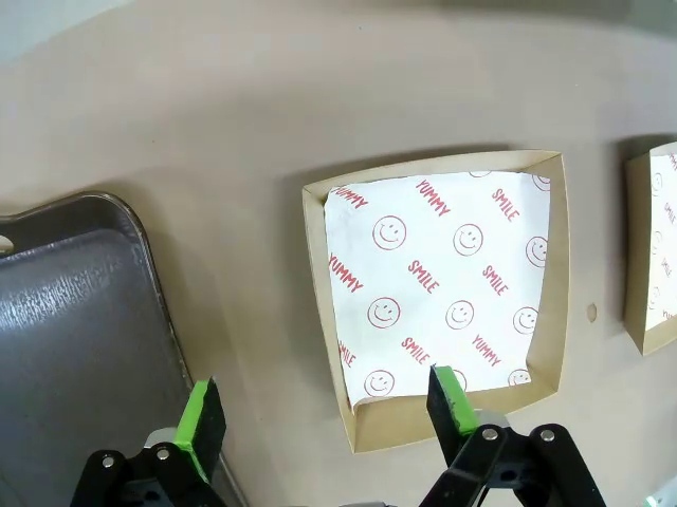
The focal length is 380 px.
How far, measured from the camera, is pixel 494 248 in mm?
204

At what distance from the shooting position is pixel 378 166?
0.191 metres

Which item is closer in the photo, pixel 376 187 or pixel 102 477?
pixel 102 477

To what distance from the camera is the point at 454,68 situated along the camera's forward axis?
18.3cm

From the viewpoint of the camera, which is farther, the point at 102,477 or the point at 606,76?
the point at 606,76

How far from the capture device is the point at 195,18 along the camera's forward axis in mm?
165

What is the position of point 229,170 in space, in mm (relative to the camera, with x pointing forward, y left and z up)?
(184, 51, 45)

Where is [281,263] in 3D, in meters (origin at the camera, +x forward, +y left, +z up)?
(0.197, 0.026, -0.001)

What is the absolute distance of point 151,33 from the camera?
0.537 feet

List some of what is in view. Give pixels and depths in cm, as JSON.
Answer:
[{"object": "empty paper-lined box", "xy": [398, 419], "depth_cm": 20.7}]

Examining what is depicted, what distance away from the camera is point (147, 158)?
17.8 cm

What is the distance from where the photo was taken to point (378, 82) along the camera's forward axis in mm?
181

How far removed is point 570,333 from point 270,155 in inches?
8.84

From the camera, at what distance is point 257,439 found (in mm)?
218

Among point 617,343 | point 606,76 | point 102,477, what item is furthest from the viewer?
point 617,343

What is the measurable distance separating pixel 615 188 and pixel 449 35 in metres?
0.150

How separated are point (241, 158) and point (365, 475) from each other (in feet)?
0.704

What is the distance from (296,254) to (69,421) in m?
0.195
